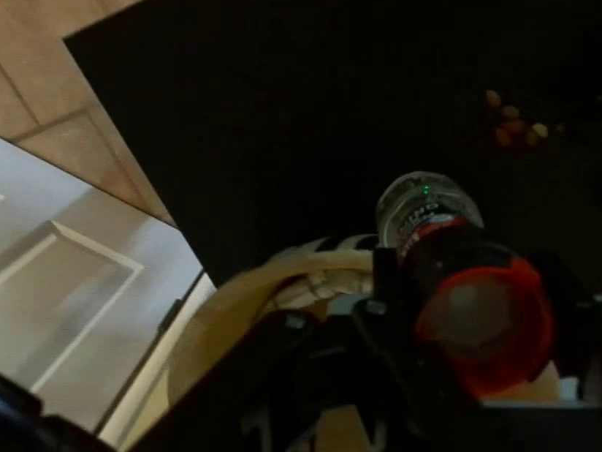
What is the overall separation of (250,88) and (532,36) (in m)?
0.238

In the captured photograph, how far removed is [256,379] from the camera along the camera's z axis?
10.0 cm

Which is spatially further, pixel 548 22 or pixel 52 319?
pixel 52 319

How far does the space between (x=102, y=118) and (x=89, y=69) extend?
0.920 m

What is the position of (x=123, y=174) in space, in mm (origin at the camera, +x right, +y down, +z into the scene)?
(-444, -130, 1415)

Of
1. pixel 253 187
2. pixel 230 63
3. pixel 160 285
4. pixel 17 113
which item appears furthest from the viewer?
pixel 17 113

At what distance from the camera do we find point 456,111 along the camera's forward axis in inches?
17.61

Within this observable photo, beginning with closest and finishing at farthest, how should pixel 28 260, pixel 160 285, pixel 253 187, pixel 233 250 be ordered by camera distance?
pixel 253 187, pixel 233 250, pixel 28 260, pixel 160 285

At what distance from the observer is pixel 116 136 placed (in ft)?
4.494

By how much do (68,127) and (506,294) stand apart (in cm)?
141.0

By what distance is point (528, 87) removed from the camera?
1.400 ft

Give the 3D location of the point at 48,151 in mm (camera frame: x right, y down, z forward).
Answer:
(-624, -187, 1422)

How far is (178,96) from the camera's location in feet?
1.601

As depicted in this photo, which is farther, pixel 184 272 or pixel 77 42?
pixel 184 272

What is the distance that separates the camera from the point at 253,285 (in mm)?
382

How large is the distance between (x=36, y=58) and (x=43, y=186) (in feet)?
0.971

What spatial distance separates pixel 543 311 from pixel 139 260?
1240mm

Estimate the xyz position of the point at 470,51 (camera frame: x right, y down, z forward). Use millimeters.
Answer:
(137, -142, 423)

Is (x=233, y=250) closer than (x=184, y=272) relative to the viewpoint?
Yes

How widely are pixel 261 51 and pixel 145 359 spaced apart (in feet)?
2.545

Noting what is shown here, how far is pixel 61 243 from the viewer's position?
1.242 m

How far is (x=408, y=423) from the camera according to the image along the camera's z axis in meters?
0.084

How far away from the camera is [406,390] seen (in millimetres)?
88
